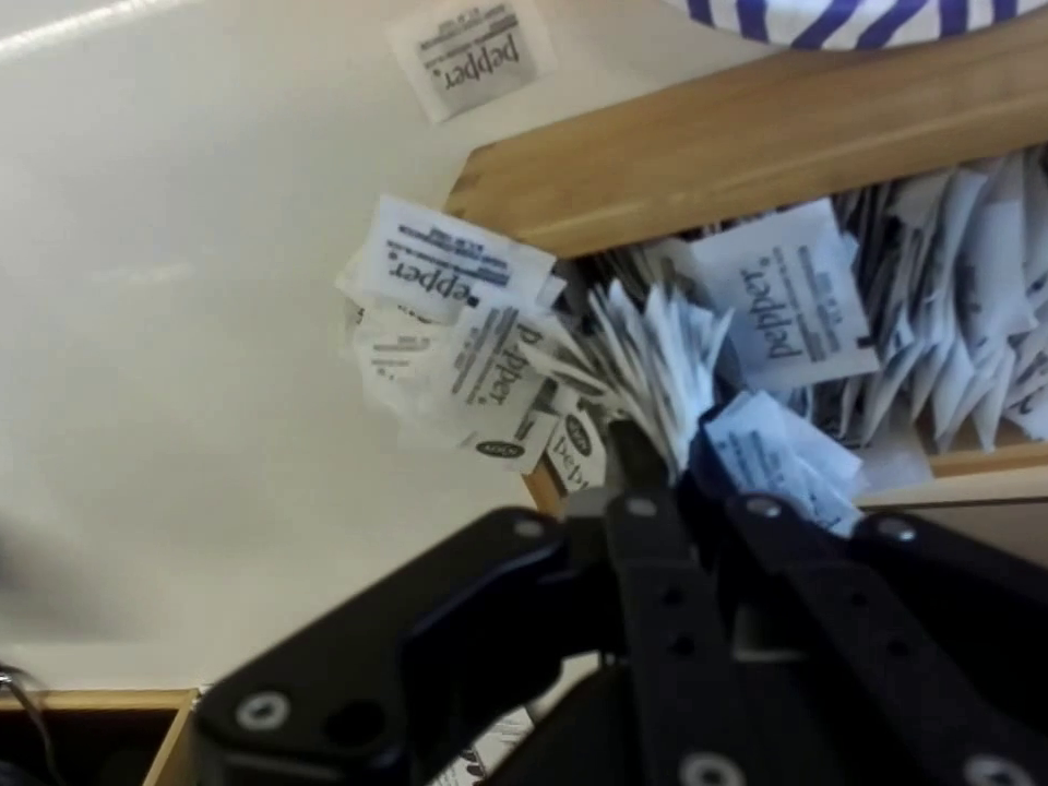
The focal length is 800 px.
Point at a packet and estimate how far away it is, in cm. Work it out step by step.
Location: (771, 271)
Edges: (733, 317), (855, 282)
Size in the image = sqrt((855 - 733)^2 + (317 - 282)^2) = 127 px
Physical size ≈ 2.3 cm
Distance from the camera = focal length * physical size / size in the image = 800 * 2.3 / 127 = 14.5 cm
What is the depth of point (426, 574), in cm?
10.9
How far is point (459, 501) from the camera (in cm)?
32.5
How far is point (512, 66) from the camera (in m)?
0.205
